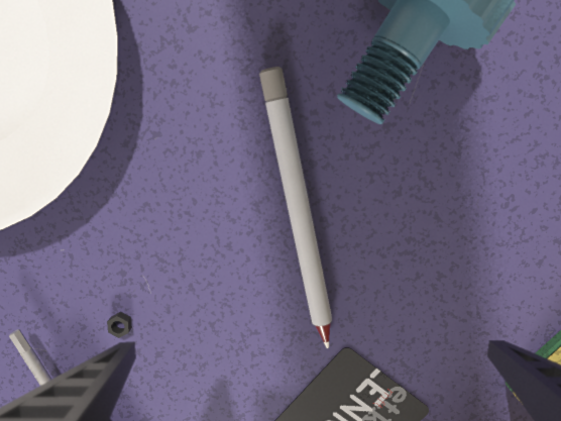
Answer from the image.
Q: whether the pen @ (297, 198) is farther from the viewer than the card @ (346, 410)
True or false?
A: False.
Q: Work out which of the spot at pixel (253, 193) and the bolt @ (422, 23) is closer to the camera.
A: The bolt @ (422, 23).
Q: The nut @ (115, 328) is how far from the camera in centimeters?
A: 20.1 centimeters.
Q: What's the length of the vector from the nut @ (115, 328) to the card @ (346, 410) in centimeters?
A: 11.7 centimeters.
